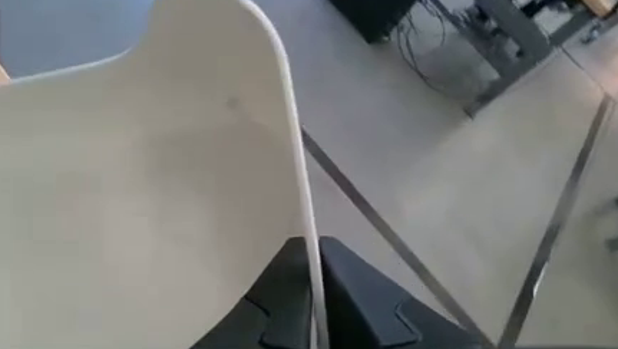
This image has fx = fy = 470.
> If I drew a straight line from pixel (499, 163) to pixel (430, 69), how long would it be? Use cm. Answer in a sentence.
The vector from pixel (499, 163) to pixel (430, 69) has a length of 72 cm.
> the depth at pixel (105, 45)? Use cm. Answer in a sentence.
Along the camera's viewing axis, pixel (105, 45) is 172 cm out.
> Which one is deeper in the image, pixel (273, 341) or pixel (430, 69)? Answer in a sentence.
As for pixel (430, 69) and pixel (273, 341), the farther away is pixel (430, 69).
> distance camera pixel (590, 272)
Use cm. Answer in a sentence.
The distance between the camera and pixel (590, 272) comes out to 285 cm.
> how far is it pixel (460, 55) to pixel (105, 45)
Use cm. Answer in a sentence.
Pixel (460, 55) and pixel (105, 45) sit about 250 cm from each other.
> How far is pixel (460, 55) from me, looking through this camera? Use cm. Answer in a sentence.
In camera coordinates, pixel (460, 55) has a depth of 339 cm.
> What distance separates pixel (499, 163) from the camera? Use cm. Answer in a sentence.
The distance between the camera and pixel (499, 163) comes out to 295 cm.
